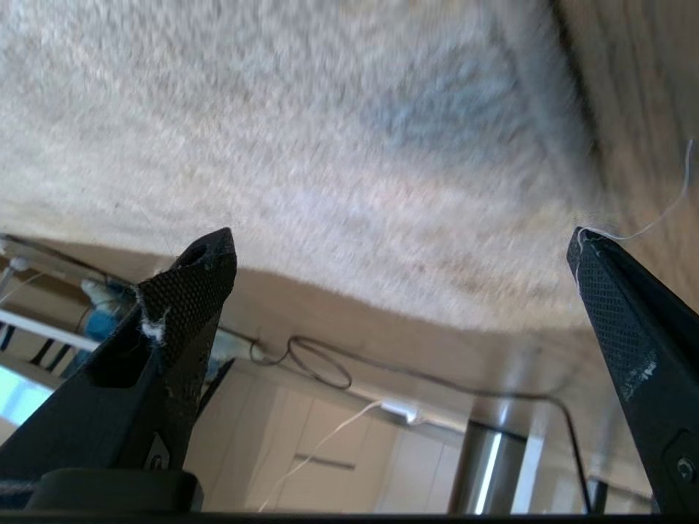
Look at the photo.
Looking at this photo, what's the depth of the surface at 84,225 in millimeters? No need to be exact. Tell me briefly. Around 551 millimetres.
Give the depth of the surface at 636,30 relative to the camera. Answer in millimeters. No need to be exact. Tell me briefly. 95 millimetres or so.
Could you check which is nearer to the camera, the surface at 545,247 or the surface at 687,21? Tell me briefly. the surface at 687,21
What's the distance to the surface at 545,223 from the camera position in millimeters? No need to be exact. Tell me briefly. Depth: 178 millimetres.
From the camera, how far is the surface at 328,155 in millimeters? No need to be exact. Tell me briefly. Around 184 millimetres.
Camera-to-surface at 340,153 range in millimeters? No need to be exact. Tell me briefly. About 179 millimetres from the camera.
